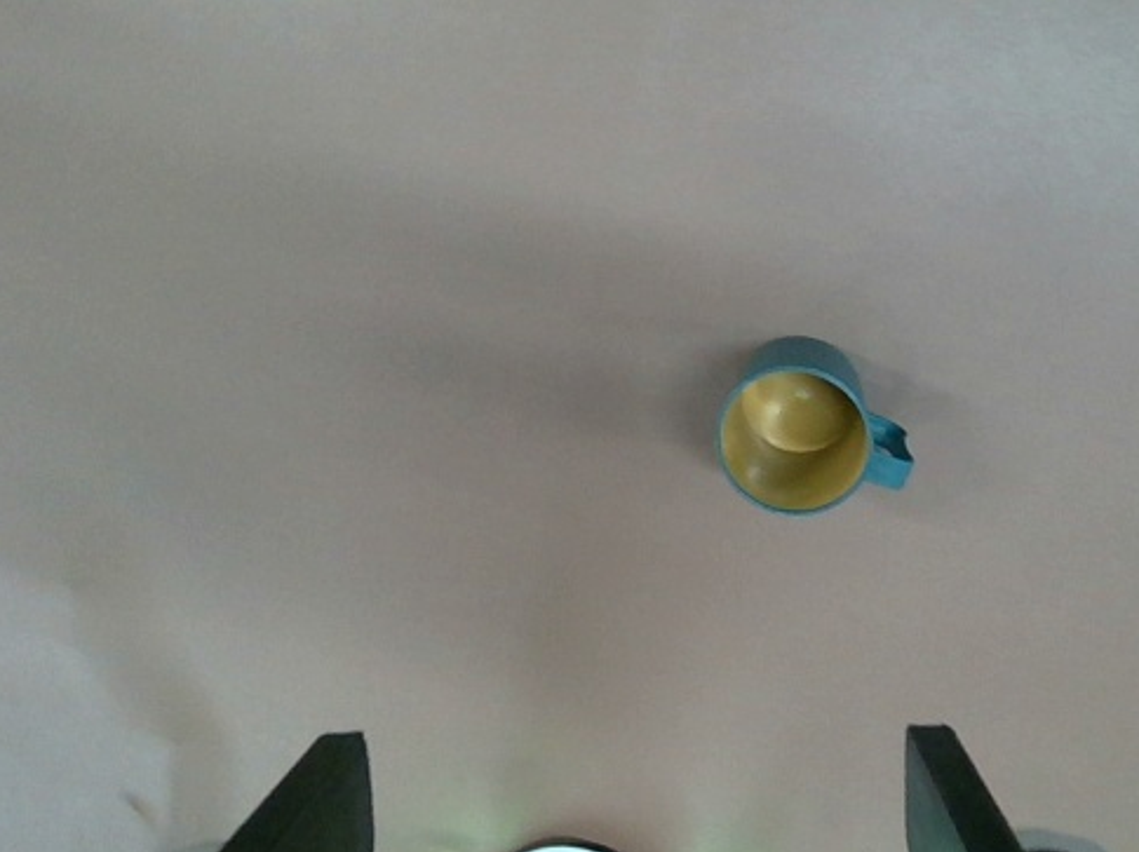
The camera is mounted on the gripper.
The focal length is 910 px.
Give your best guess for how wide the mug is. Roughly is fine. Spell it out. nine centimetres
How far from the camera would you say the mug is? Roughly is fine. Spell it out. fifty-five centimetres
